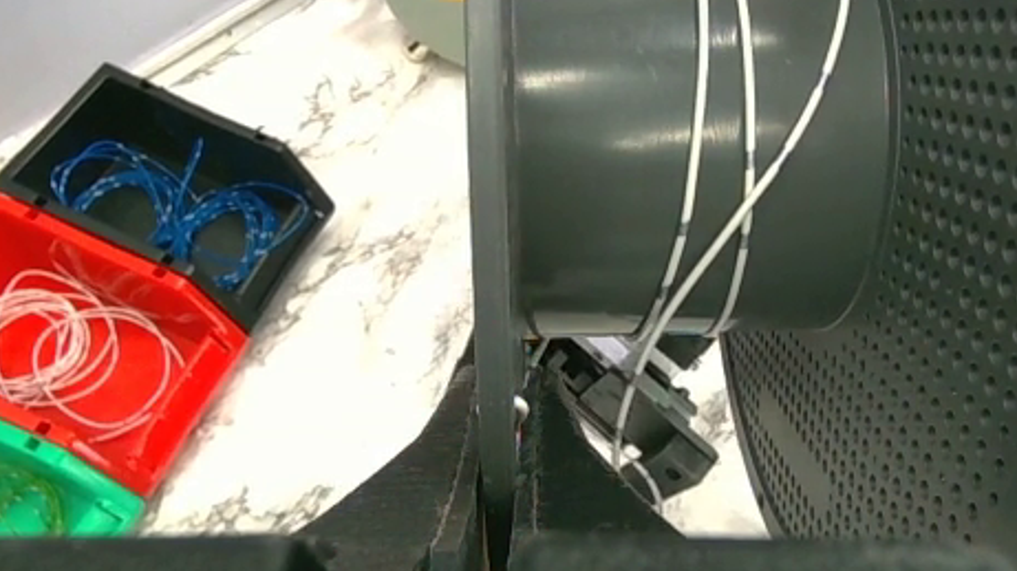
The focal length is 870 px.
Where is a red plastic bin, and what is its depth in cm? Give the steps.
Pixel: (3, 239)
Edges: (7, 420), (98, 239)
Size in the image = √((98 - 7)² + (420 - 239)²) = 203 px
Actual size ≈ 12.0 cm
Depth = focal length × actual size / size in the image = 870 × 12.0 / 203 = 51.4 cm
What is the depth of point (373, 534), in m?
0.078
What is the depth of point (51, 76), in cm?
64.5
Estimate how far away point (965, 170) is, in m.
0.121
